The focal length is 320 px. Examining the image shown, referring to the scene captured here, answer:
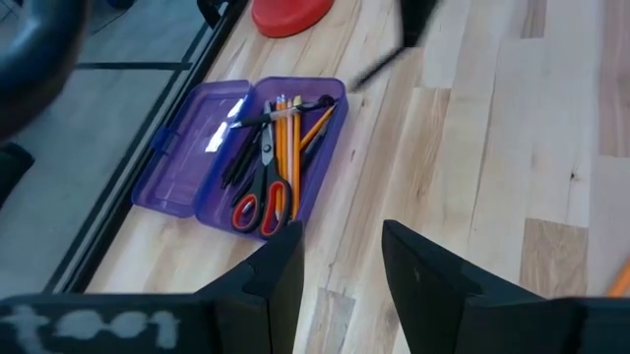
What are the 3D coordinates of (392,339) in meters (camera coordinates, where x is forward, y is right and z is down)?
(0.281, 0.067, 0.142)

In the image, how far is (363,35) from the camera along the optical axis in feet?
1.529

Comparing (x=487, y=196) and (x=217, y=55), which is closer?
(x=487, y=196)

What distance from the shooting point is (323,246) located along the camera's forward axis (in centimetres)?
34.2

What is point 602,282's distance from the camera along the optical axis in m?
0.251

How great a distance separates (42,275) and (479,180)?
7.319 feet

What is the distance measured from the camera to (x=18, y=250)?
6.166ft

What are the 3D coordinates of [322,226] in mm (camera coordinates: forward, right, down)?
(352, 6, 51)

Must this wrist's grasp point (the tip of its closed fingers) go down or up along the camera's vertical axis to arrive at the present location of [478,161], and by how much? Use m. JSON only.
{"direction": "up", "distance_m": 0.038}

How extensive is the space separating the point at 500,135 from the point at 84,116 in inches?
108.56

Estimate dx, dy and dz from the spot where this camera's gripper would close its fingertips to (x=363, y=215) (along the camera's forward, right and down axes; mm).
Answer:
(232, 40, 19)

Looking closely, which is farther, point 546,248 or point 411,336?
point 546,248

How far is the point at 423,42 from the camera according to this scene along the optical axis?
42.3cm

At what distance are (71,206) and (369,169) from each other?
2.176m

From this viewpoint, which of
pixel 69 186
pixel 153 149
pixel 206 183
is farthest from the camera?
pixel 69 186

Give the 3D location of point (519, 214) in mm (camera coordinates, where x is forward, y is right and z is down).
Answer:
(292, 187, 32)

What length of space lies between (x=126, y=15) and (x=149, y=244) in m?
3.238

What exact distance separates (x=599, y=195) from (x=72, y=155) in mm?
2658

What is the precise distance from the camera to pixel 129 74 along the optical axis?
234.5 cm

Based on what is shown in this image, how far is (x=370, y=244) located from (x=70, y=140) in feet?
8.643

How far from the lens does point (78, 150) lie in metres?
2.124

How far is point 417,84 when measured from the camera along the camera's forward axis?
39.6cm

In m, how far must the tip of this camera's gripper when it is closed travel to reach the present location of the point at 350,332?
0.223

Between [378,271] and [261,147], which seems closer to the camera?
[378,271]

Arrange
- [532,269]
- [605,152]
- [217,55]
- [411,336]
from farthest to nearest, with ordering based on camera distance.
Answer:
[217,55] → [605,152] → [532,269] → [411,336]

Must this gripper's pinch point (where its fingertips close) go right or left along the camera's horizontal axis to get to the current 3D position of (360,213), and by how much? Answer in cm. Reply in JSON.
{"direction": "right", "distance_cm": 3.7}

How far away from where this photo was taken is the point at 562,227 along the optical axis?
0.907 ft
